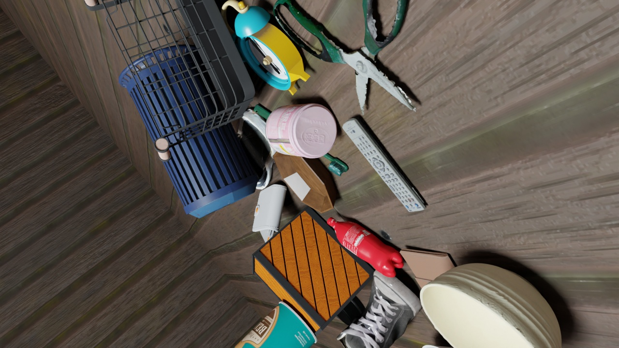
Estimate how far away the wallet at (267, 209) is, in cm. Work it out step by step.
Edge pixels: (277, 184), (264, 242)
Real size across the view ≈ 11.7 cm
Apparent size = √((277 - 264)² + (242 - 184)²) = 59 px
Focal length ≈ 440 px
Depth = focal length · real size / apparent size = 440 · 11.7 / 59 = 87.3 cm
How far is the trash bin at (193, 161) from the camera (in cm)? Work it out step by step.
Edge pixels: (150, 52), (226, 205)
Real size across the view ≈ 27.7 cm
Apparent size = √((226 - 150)² + (205 - 52)²) = 171 px
Depth = focal length · real size / apparent size = 440 · 27.7 / 171 = 71.3 cm
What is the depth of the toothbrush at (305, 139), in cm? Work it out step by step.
Edge pixels: (254, 107), (347, 171)
Real size across the view ≈ 16.6 cm
Apparent size = √((347 - 254)² + (171 - 107)²) = 113 px
Depth = focal length · real size / apparent size = 440 · 16.6 / 113 = 64.6 cm
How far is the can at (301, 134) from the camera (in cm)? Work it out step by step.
Edge pixels: (265, 131), (337, 131)
Real size across the view ≈ 9.2 cm
Apparent size = 337 - 265 = 72 px
Depth = focal length · real size / apparent size = 440 · 9.2 / 72 = 56.2 cm
